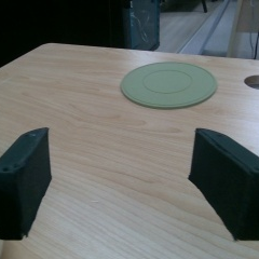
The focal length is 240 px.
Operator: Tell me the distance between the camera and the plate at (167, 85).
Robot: About 406 mm.
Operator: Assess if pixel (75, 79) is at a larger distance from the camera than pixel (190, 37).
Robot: Nope
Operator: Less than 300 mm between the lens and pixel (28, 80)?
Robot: Nope
